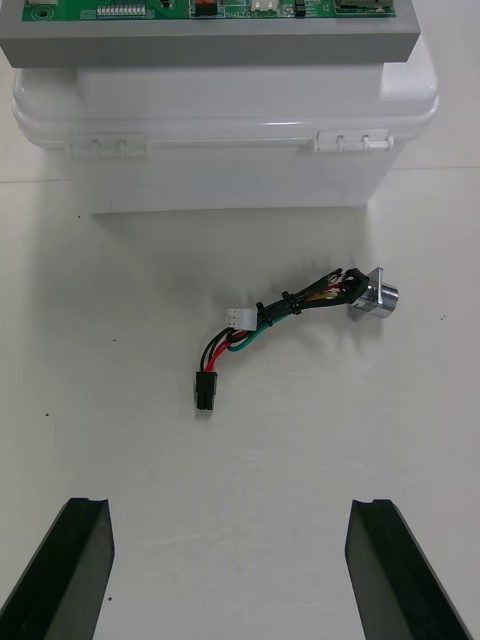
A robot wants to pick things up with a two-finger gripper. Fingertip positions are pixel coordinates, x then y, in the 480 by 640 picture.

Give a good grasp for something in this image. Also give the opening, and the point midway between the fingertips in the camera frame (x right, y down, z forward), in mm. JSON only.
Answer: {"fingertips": [[243, 299], [277, 343]], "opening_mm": 41, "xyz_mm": [19, 0, 290]}

